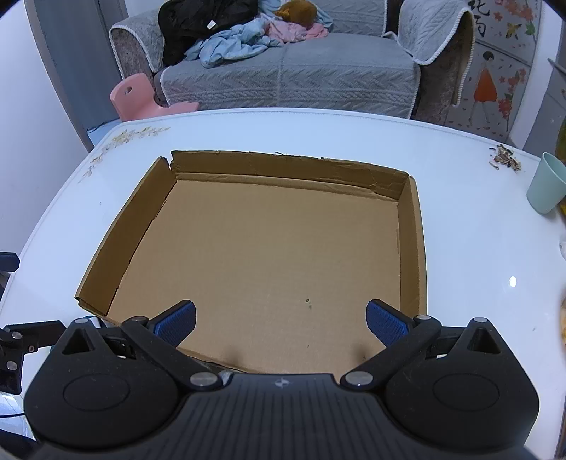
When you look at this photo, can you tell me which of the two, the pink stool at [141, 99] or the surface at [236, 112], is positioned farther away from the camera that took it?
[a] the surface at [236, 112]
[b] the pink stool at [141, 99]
[b]

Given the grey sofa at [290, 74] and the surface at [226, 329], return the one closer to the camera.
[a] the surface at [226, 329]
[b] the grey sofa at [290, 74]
[a]

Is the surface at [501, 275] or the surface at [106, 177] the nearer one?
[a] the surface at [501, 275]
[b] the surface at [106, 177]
[a]

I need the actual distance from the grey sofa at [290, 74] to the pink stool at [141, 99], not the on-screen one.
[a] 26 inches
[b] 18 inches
[a]

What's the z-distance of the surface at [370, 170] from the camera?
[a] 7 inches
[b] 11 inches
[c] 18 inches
[b]

